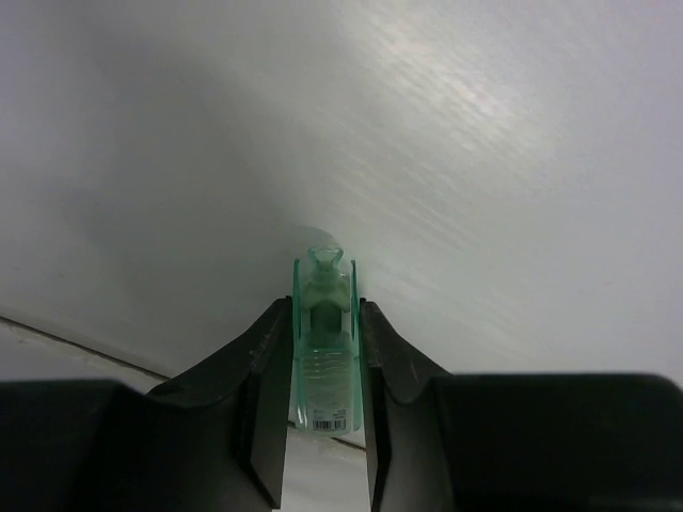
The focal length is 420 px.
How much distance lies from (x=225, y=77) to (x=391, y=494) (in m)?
0.109

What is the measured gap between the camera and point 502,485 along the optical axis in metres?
0.029

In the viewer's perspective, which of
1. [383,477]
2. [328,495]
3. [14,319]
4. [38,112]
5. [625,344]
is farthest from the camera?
[328,495]

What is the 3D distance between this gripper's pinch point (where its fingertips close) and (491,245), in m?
0.064

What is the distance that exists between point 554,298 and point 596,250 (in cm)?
2.4

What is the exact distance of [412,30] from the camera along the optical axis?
0.115m

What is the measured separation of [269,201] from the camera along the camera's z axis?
13.4 cm

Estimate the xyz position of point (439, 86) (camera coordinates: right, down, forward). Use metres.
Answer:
(0.028, -0.050, 0.124)

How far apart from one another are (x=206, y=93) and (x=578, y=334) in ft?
0.569

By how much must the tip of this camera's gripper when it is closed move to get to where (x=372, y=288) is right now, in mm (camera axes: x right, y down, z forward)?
(17, -7, 6)

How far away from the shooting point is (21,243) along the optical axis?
131mm

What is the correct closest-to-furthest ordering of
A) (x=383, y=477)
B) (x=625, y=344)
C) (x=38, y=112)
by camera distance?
(x=383, y=477), (x=38, y=112), (x=625, y=344)

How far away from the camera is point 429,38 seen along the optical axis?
117mm

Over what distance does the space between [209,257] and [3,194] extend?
6.2 centimetres

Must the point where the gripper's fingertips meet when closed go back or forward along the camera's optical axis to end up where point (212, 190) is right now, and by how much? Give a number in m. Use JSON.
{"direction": "back", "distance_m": 0.019}

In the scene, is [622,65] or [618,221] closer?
[622,65]

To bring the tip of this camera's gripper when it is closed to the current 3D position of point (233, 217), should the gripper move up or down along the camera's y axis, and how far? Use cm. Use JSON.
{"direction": "up", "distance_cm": 3.1}

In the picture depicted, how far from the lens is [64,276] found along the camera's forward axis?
13.8 cm

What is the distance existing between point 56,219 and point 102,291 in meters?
0.028

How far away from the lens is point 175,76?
0.373 feet

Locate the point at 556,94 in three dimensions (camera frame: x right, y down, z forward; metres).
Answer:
(0.066, -0.050, 0.129)

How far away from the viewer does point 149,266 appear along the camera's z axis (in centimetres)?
14.0

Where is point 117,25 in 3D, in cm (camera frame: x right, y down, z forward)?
(-5.9, -6.0, 10.7)

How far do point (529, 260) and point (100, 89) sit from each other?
152mm

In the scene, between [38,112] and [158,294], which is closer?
[38,112]

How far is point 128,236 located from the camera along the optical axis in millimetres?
134

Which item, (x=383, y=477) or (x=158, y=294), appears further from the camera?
(x=158, y=294)
